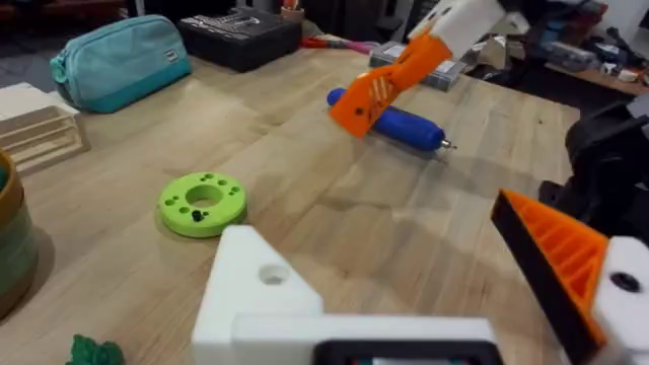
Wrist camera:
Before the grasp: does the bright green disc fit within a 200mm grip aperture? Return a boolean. True
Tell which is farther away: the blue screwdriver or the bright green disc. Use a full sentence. Of the blue screwdriver and the bright green disc, the camera is farther from the blue screwdriver.
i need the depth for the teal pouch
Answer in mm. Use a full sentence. In camera coordinates, the teal pouch has a depth of 543mm.
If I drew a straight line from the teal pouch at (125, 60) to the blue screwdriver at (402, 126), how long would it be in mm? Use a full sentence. Going straight from the teal pouch at (125, 60) to the blue screwdriver at (402, 126) covers 421mm.
